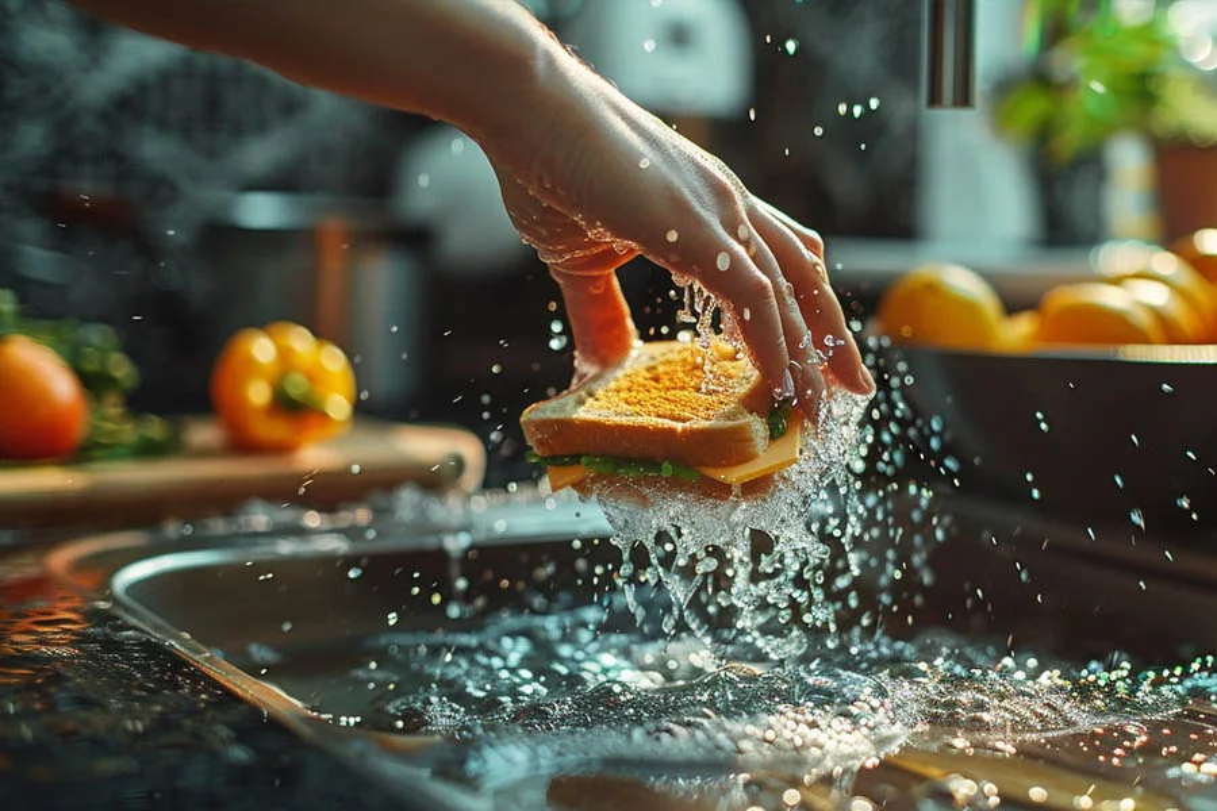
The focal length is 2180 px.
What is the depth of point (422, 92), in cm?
69.7
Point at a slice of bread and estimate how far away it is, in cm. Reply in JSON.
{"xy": [659, 408], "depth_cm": 82.1}
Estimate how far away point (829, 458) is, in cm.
84.6
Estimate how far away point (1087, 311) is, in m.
1.009
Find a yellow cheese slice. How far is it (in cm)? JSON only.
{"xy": [720, 473], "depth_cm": 79.1}
